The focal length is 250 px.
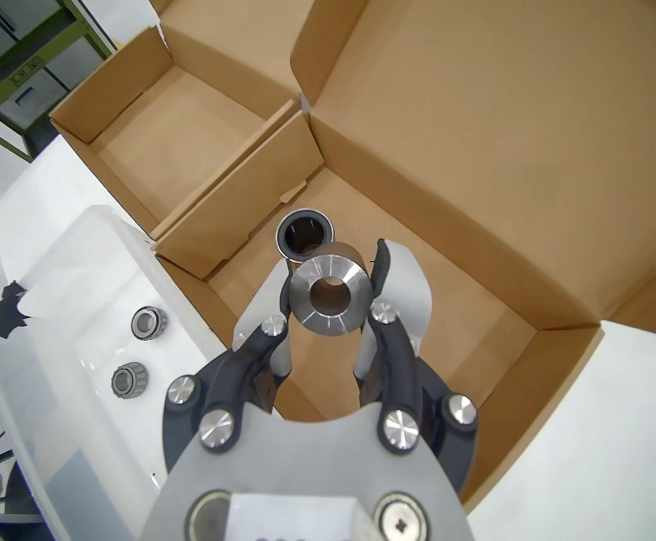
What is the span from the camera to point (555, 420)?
202 millimetres

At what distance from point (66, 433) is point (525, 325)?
1.701ft

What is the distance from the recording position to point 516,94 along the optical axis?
0.158m

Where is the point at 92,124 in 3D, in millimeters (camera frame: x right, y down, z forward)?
(-361, -213, 363)

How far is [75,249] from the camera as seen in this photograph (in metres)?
0.229

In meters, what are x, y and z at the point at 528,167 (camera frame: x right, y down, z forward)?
(0.148, -0.064, 0.164)

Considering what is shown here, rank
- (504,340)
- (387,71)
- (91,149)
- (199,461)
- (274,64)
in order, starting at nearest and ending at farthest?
1. (199,461)
2. (387,71)
3. (504,340)
4. (274,64)
5. (91,149)

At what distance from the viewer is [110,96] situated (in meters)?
0.360

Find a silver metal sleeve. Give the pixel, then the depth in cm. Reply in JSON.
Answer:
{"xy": [331, 298], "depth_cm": 11.9}

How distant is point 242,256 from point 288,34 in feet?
0.841

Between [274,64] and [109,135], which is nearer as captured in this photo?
[274,64]

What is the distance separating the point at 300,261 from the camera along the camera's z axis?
0.654ft

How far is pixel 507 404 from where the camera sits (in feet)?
0.599

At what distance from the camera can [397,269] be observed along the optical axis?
0.103 m

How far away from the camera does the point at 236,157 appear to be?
0.244m

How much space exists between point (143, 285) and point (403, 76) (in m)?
0.356

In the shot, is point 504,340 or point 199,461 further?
point 504,340

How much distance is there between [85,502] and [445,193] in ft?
1.623
